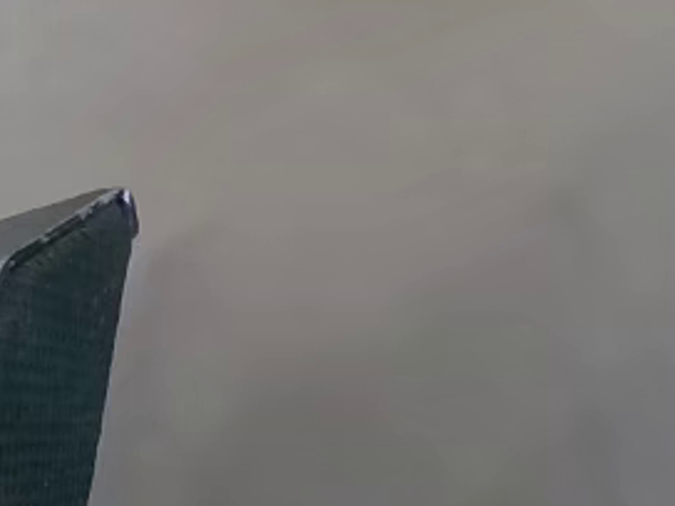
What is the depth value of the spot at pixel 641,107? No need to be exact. 14 centimeters
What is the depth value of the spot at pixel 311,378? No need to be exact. 11 centimeters
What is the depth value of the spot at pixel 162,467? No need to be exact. 10 centimeters
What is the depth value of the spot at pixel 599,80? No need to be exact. 14 centimeters
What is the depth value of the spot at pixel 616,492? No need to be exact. 11 centimeters
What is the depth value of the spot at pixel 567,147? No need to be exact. 13 centimeters
